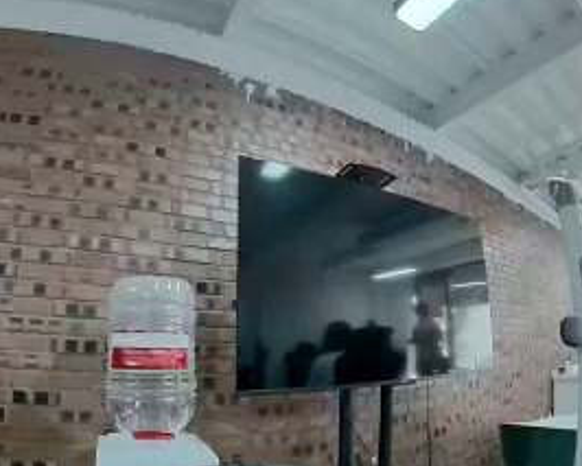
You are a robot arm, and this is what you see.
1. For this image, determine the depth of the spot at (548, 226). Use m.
3.825 m
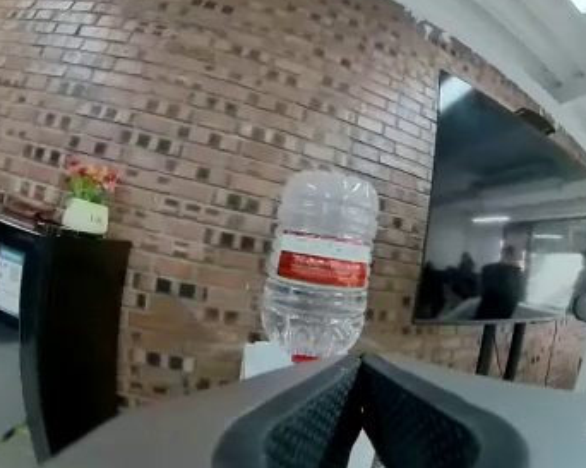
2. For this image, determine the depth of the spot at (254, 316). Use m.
0.897 m
